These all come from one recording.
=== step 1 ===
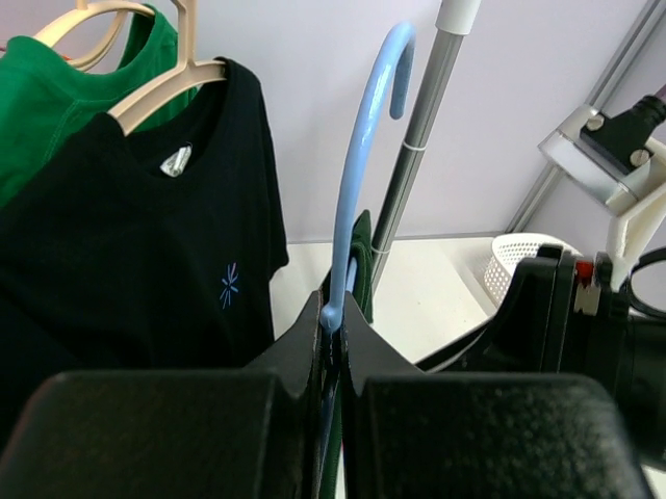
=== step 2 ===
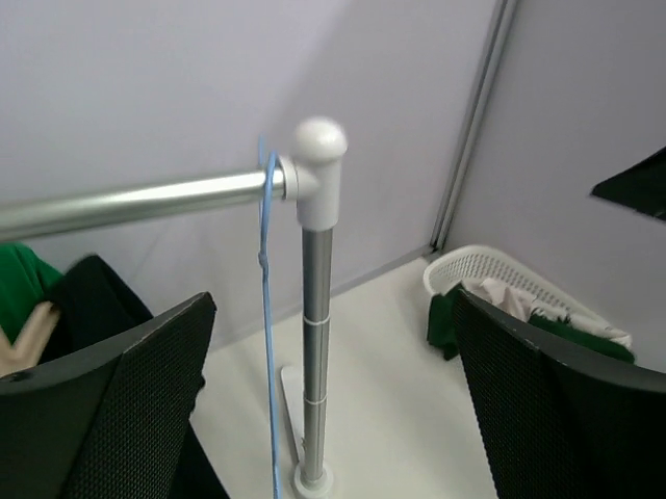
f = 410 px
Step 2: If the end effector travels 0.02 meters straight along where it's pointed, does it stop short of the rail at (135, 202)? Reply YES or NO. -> YES
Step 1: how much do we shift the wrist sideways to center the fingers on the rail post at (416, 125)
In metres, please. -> 0.070 to the right
